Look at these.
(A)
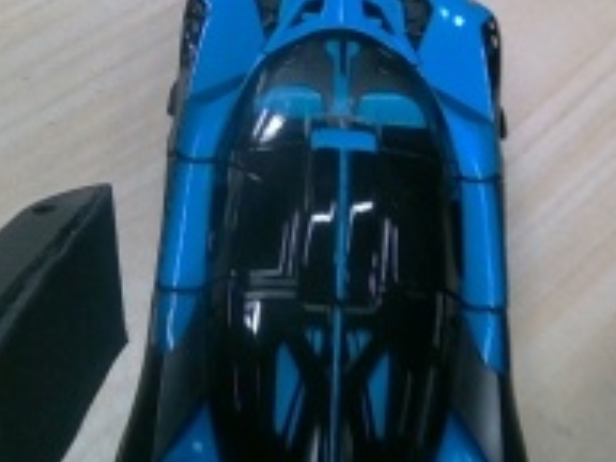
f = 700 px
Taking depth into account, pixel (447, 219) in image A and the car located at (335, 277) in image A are 2.3 cm apart.
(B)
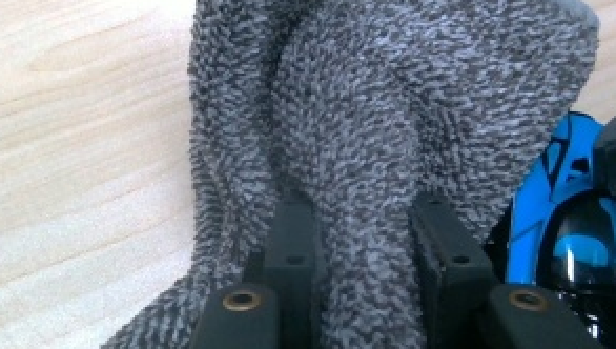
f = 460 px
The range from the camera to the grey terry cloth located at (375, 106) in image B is 8.7 cm.
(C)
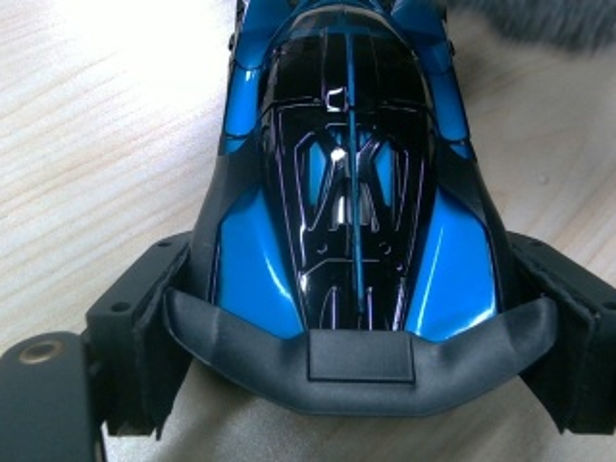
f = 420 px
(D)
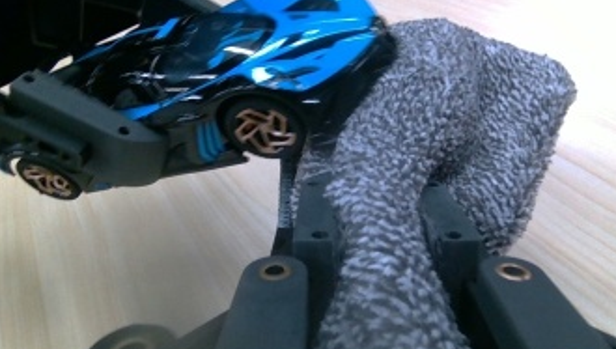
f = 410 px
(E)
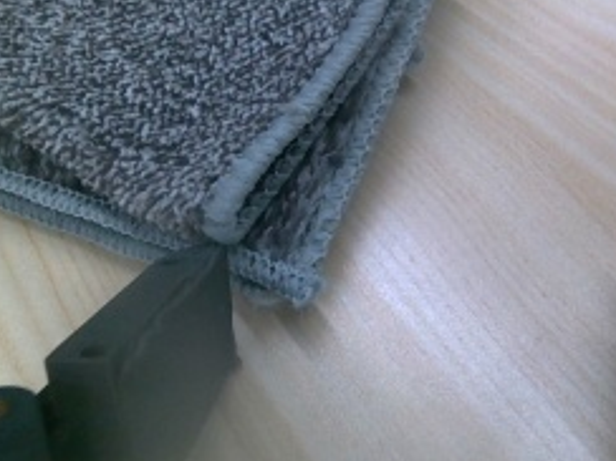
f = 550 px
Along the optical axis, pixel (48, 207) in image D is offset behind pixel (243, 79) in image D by 17.6 cm.
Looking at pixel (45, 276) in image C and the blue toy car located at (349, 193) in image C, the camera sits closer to the blue toy car located at (349, 193) in image C.
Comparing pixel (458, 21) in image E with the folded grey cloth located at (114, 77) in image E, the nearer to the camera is the folded grey cloth located at (114, 77) in image E.
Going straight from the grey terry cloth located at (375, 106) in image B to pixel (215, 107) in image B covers 3.1 cm.
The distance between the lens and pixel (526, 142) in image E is 12.1 cm.
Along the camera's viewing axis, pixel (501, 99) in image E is 12.8 cm out.
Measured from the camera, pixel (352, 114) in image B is 8.7 cm away.
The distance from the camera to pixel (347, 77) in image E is 11.2 cm.
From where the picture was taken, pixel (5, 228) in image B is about 11.7 cm away.
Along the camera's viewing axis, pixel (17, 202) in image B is 12.1 cm out.
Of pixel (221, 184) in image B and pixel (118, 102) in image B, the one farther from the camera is pixel (118, 102) in image B.
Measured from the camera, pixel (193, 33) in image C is 16.2 cm away.
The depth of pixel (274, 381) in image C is 6.1 cm.
